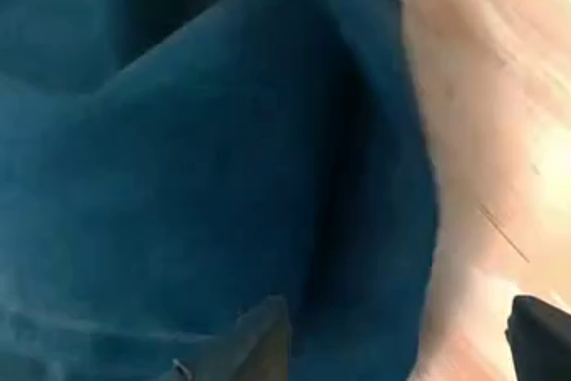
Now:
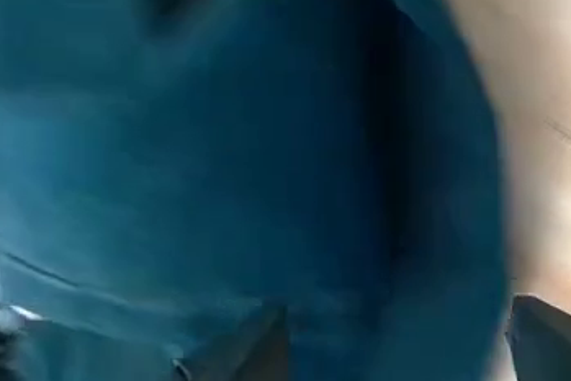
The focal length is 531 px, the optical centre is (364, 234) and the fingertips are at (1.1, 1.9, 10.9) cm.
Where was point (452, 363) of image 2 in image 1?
out of view
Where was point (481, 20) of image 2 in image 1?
[437, 97]
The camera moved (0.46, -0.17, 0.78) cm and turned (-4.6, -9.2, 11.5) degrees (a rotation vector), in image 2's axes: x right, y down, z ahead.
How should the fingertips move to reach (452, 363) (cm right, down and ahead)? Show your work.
Match in image 1: out of view, so can't triangulate
Depth by eye ≈ 18.5 cm
Right of the camera = (x − centre x) × depth / focal length = (452 − 364) × 18.5 / 531 = 3.1 cm
Down from the camera = (y − centre y) × depth / focal length = (363 − 234) × 18.5 / 531 = 4.5 cm
From the fingertips = (right, down, depth) − fingertips = (3.1, 4.5, 18.5) − (1.1, 1.9, 10.9) = (2.0, 2.6, 7.6) cm
Is that point where the fingertips would close? no
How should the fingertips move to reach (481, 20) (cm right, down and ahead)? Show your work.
Match in image 1: (437, 97)
Lens distortion: small, but the point shifts too little to triangulate reliably
Depth by eye ≈ 15.8 cm
Right of the camera = (x − centre x) × depth / focal length = (481 − 364) × 15.8 / 531 = 3.5 cm
Down from the camera = (y − centre y) × depth / focal length = (20 − 234) × 15.8 / 531 = -6.4 cm
From the fingertips = (right, down, depth) − fingertips = (3.5, -6.4, 15.8) − (1.1, 1.9, 10.9) = (2.4, -8.3, 4.9) cm
Is that point where the fingertips would close? no
